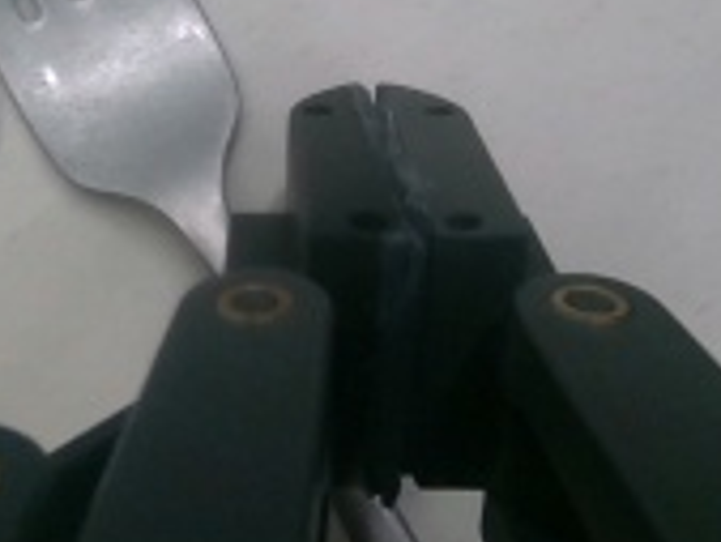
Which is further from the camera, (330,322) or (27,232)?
(27,232)

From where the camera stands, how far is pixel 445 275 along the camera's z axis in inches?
3.24

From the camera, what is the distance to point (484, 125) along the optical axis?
0.379 ft

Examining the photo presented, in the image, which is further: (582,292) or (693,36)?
(693,36)

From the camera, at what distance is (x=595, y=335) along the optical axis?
76 mm

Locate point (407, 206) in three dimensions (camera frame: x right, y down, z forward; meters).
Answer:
(0.004, -0.006, 0.087)

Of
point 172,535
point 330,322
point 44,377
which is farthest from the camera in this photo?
point 44,377

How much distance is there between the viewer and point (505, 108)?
0.116 meters

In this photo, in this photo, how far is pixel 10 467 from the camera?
64 mm

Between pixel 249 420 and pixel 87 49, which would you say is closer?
pixel 249 420

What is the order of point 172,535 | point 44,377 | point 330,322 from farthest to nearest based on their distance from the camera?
point 44,377 > point 330,322 > point 172,535

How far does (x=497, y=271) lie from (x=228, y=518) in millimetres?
36

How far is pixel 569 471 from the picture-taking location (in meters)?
0.070

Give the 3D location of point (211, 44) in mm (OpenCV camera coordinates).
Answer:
(-18, -27, 109)

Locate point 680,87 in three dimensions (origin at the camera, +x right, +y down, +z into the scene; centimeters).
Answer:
(4.1, -2.4, 12.1)

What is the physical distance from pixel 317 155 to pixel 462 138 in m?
0.015

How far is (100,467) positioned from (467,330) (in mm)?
34

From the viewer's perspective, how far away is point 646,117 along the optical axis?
120 millimetres

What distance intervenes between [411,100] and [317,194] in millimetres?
29

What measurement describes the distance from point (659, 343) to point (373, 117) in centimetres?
4.1

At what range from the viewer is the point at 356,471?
90 mm

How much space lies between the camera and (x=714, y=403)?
0.069 metres

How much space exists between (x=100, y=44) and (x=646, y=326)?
6.8cm
